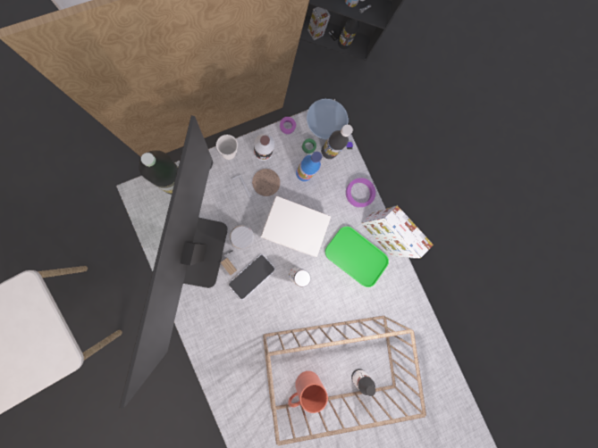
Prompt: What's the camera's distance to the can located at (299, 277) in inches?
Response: roughly 41.9 inches

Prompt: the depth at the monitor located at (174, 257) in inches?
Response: roughly 31.5 inches

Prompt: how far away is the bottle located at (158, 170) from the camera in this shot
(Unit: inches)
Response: roughly 35.1 inches

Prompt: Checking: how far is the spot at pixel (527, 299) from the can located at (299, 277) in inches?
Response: roughly 70.1 inches

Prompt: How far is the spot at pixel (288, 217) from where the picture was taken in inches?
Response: roughly 44.2 inches

